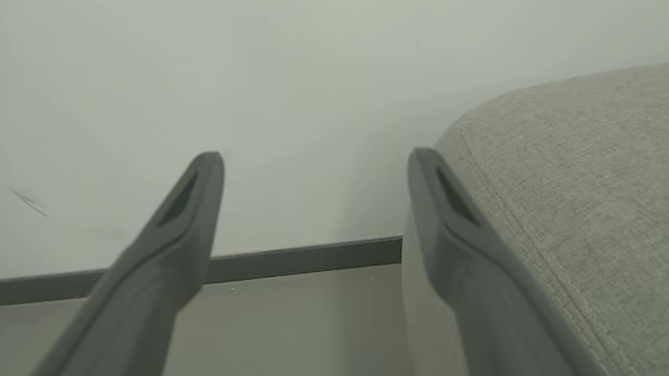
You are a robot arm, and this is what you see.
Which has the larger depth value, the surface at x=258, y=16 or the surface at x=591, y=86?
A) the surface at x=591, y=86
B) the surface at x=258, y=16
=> B) the surface at x=258, y=16
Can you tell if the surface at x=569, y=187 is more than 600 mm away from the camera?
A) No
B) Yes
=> A) No
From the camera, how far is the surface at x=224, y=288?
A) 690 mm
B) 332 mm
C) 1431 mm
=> A) 690 mm
